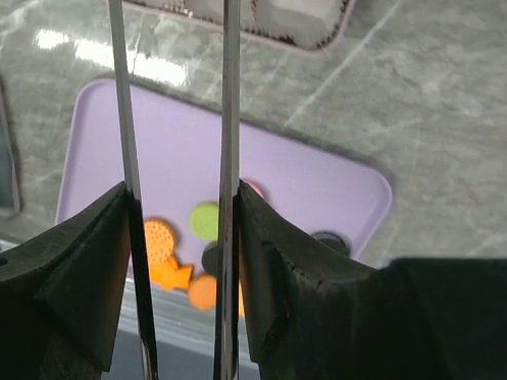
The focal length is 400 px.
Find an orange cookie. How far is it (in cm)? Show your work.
Location: (159, 234)
Edges: (158, 219), (162, 262)
Size in pixels = sqrt((162 - 158)^2 + (262 - 219)^2) = 43 px
Real size: about 4.5 cm
Distance = focal length * real size / size in pixels = 400 * 4.5 / 43 = 41.9 cm
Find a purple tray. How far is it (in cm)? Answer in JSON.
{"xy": [324, 192], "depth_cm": 38.3}
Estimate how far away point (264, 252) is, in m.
0.08
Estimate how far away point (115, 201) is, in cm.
12.1
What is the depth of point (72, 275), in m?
0.08
